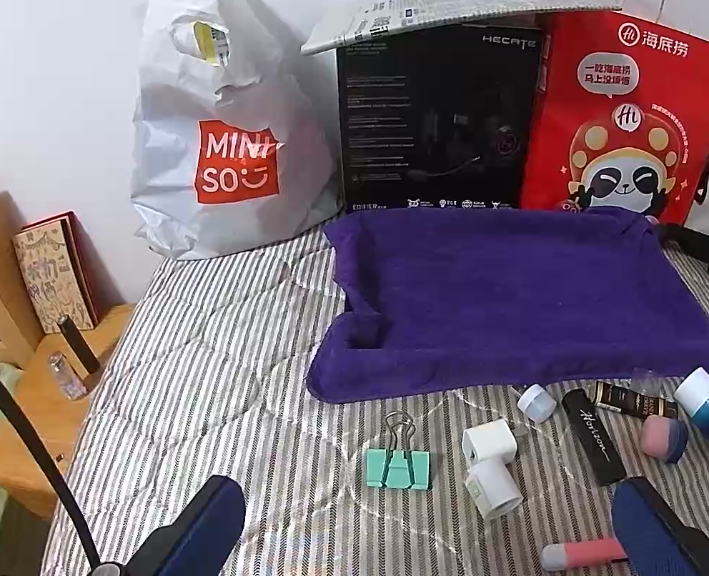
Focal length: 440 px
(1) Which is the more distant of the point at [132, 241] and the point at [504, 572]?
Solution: the point at [132, 241]
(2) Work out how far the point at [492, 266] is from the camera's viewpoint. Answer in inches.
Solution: approx. 17.0in
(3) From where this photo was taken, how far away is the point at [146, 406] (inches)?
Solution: approx. 13.5in
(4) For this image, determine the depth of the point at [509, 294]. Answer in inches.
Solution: approx. 15.6in
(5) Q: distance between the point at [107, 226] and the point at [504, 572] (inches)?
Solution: approx. 29.6in
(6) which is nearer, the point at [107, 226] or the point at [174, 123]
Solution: the point at [174, 123]
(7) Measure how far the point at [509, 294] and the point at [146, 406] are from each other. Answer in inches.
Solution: approx. 13.7in
